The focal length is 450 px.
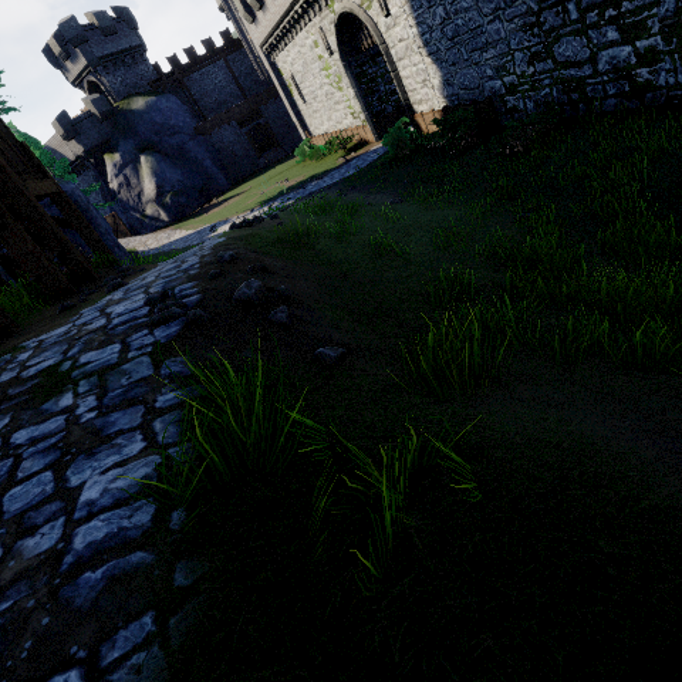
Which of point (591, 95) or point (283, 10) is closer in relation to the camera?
point (591, 95)

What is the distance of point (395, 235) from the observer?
8.94 meters

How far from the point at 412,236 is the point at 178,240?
24131 millimetres

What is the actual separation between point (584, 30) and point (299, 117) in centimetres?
2799

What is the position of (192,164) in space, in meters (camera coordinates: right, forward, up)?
(-13.10, 39.90, 15.93)

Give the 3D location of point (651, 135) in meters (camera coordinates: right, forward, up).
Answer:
(6.74, 9.09, 4.47)

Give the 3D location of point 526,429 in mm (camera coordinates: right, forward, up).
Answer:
(1081, 2634, -499)

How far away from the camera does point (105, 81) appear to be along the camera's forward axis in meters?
39.8

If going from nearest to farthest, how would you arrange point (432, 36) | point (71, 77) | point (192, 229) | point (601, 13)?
point (601, 13) → point (432, 36) → point (192, 229) → point (71, 77)

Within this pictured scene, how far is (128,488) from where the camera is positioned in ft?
7.97

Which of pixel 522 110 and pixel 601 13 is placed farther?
pixel 522 110

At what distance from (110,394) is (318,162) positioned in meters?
29.0

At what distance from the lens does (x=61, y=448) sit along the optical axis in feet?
9.68

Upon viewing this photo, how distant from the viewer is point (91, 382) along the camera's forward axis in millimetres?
3578

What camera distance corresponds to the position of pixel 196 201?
39009mm

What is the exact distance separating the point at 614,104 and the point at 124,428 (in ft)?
46.8

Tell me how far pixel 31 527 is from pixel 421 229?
8.29m

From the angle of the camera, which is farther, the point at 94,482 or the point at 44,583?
the point at 94,482

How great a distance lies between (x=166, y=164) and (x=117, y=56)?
11531mm

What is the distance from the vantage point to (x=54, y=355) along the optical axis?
13.8ft

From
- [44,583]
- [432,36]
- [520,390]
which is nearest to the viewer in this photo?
[44,583]

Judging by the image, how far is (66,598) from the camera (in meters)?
1.96

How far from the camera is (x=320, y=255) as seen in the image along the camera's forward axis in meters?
6.71
